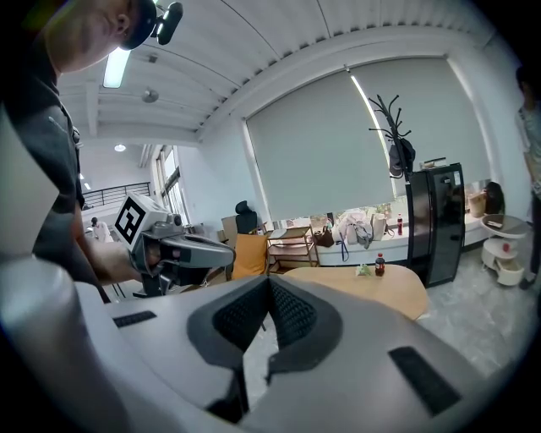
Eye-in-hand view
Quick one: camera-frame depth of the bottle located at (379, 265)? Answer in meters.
0.63
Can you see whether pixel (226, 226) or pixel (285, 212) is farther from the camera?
pixel (226, 226)
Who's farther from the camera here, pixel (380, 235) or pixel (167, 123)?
pixel (167, 123)
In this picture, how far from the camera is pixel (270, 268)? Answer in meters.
1.80
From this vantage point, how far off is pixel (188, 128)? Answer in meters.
2.03
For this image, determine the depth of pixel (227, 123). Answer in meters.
1.87
